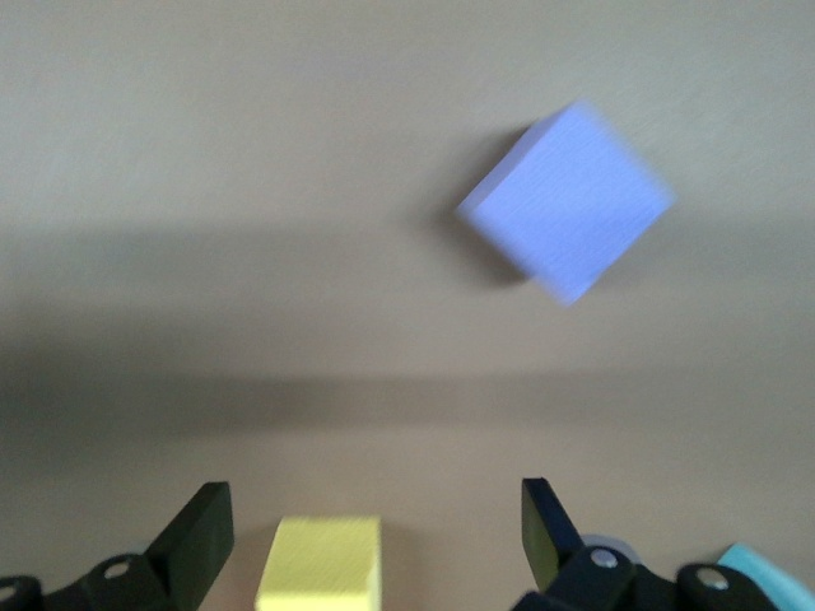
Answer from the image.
Moving your eyes upward from the bottom of the picture, which do you hit first: the yellow foam cube located at <324, 565> or the purple block located at <569, 197>? the yellow foam cube
If a cloth is pulled across the picture starting from the left edge, which gets covered first: the yellow foam cube located at <324, 565> or the purple block located at <569, 197>? the yellow foam cube
After turning the printed photo 360 degrees, which side of the yellow foam cube located at <324, 565> is the purple block located at <569, 197> on, left or right? right
